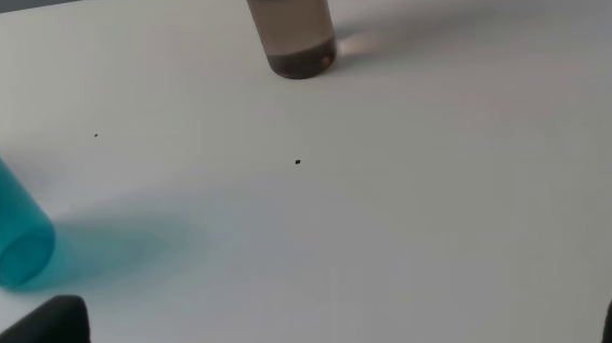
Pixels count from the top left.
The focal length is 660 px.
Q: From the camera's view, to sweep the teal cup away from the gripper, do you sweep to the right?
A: no
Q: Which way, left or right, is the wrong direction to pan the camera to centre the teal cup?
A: right
